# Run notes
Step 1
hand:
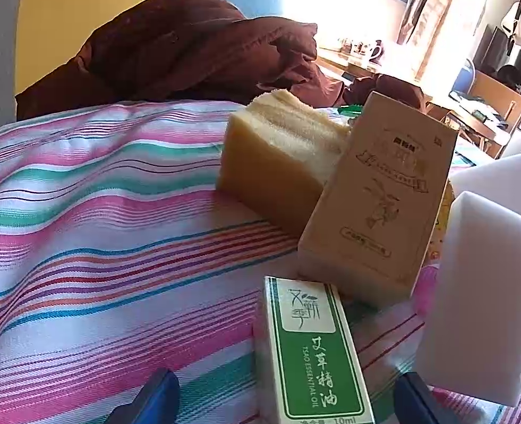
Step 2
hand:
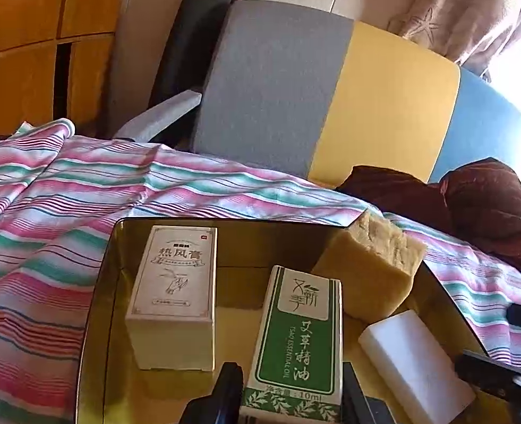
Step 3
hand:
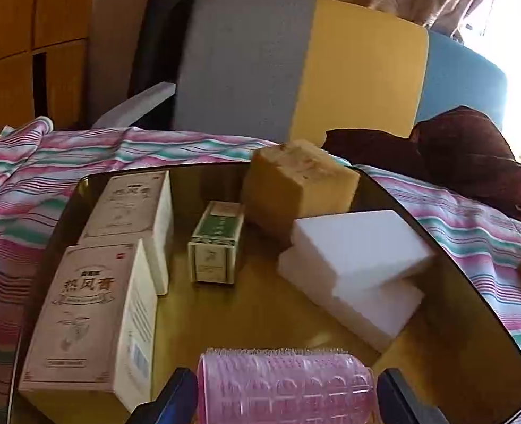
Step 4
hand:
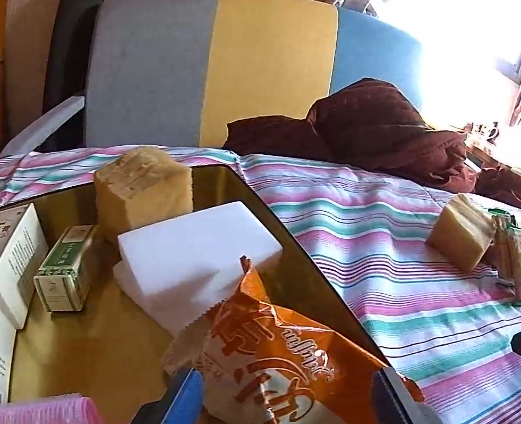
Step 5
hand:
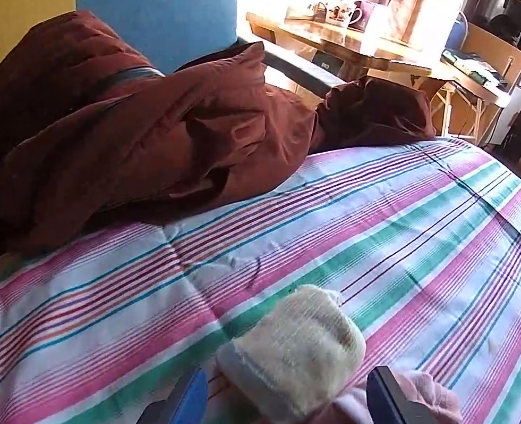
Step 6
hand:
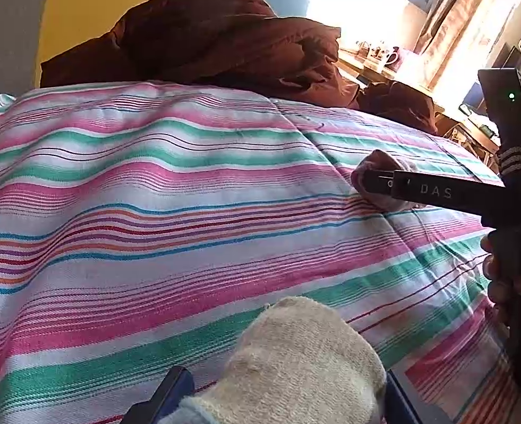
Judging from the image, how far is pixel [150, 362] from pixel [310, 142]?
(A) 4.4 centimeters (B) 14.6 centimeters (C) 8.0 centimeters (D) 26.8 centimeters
D
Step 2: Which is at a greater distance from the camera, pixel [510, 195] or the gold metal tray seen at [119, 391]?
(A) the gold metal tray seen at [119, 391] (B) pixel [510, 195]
B
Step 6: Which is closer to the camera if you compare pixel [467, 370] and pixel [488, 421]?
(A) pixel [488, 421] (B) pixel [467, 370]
A
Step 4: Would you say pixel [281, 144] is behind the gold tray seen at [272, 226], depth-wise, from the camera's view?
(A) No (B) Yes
B
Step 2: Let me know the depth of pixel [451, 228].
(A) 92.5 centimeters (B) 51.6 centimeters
B
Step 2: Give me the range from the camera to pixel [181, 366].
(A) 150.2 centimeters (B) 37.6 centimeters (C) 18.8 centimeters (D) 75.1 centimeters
C
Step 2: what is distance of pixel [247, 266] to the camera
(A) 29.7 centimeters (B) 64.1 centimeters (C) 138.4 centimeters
A
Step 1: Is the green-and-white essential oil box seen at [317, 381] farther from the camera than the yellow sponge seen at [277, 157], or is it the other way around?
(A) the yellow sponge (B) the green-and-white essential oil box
A
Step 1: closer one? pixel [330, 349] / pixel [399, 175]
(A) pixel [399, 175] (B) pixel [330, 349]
B
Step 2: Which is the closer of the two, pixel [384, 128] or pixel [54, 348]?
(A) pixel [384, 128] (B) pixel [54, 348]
B
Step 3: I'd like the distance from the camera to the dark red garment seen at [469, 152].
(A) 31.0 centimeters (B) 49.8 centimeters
B
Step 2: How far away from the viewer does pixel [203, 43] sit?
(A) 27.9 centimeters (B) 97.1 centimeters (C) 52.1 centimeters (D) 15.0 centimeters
B
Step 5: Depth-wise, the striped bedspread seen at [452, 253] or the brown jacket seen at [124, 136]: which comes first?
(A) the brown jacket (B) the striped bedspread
A
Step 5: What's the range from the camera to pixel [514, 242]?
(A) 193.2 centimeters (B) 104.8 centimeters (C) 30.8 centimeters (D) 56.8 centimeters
C
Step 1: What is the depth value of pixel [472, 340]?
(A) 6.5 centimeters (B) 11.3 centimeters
B
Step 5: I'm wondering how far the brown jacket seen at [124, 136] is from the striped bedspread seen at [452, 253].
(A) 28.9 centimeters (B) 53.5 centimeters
A
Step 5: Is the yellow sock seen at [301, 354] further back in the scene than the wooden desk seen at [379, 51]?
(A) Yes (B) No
B
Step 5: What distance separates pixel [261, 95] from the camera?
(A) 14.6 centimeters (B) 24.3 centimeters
B
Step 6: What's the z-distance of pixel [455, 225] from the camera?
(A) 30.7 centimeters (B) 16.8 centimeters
A
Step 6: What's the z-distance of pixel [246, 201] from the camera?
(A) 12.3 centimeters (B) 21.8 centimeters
B
